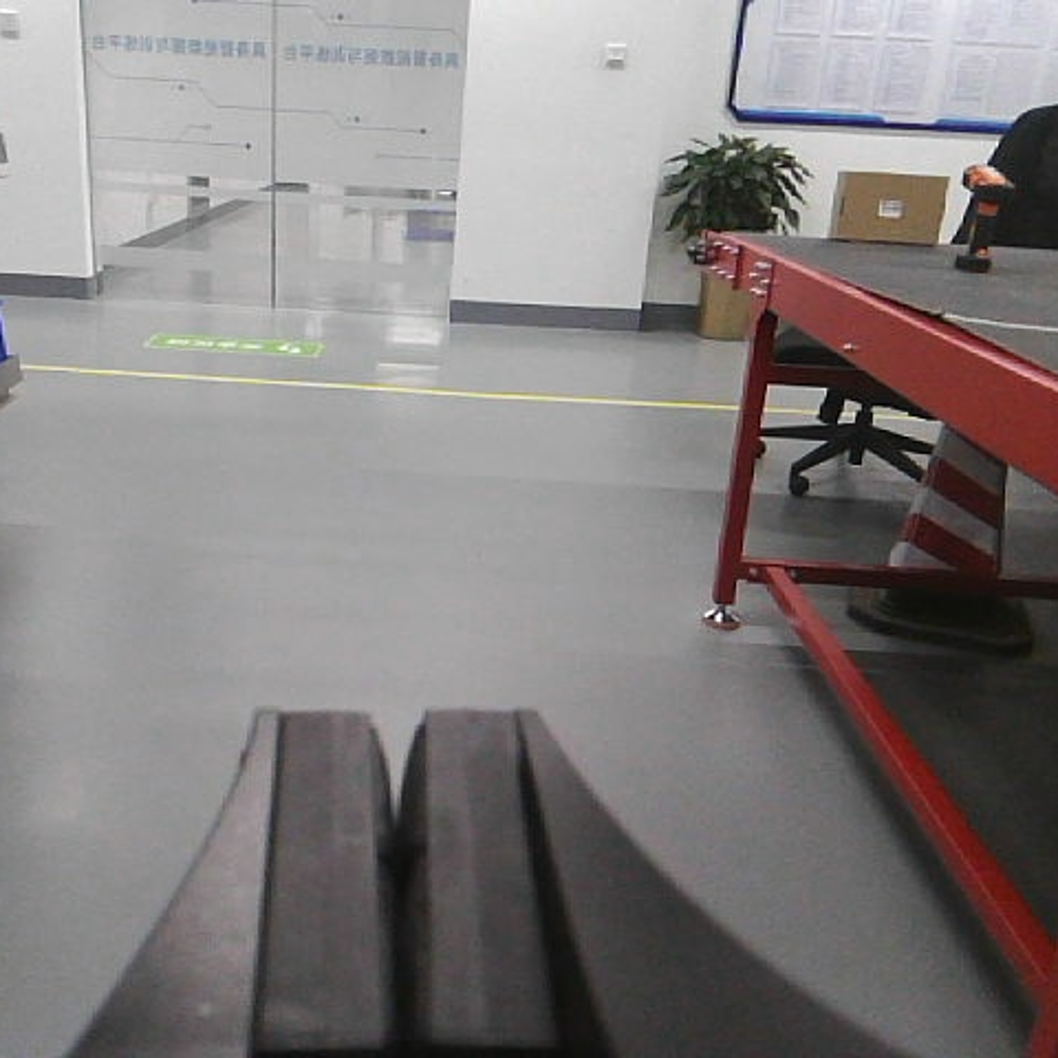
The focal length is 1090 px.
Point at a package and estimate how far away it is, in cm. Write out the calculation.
Position in the image: (878, 208)
Opposite edges: (833, 203), (945, 211)
Apparent size = √((945 - 833)² + (211 - 203)²) = 112 px
Real size ≈ 26.7 cm
Depth = focal length × real size / apparent size = 1090 × 26.7 / 112 = 259.8 cm
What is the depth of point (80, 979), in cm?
134.0
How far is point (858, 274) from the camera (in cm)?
196.6
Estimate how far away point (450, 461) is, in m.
3.378
